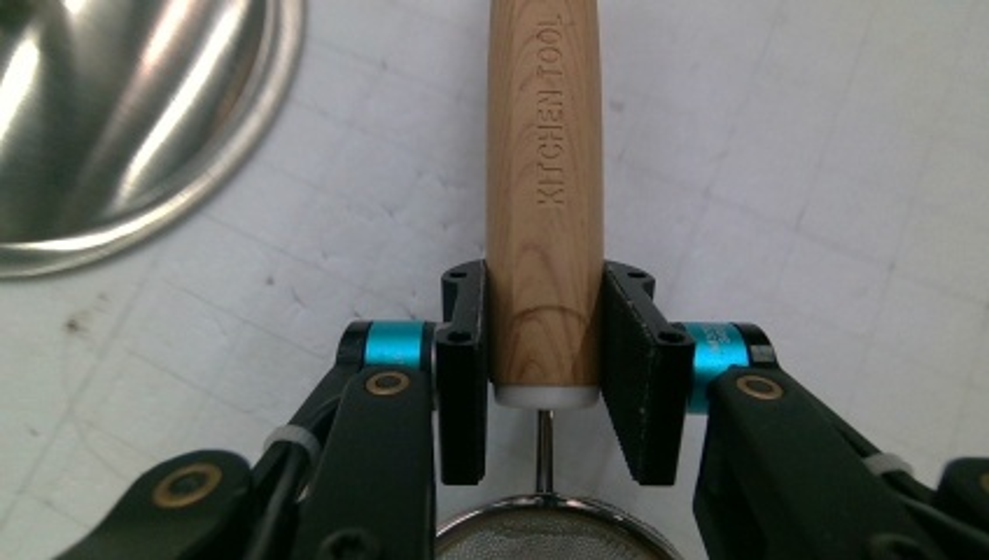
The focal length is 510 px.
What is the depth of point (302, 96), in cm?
14.2
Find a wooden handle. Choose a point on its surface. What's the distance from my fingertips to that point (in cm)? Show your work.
Where the fingertips would meet: at (538, 313), depth ≈ 11.4 cm
Wooden handle: at (544, 64), depth ≈ 9.1 cm
Forward = object depth − fingertip depth = 9.1 − 11.4 = -2.3 cm
Right of the fingertips ≈ -0.1 cm
Down from the fingertips ≈ -4.6 cm
Total distance = √(forward² + right² + down²) = √((-2.3)² + (-0.1)² + (-4.6)²) = 5.1 cm
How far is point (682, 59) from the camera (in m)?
0.140
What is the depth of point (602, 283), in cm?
8.8
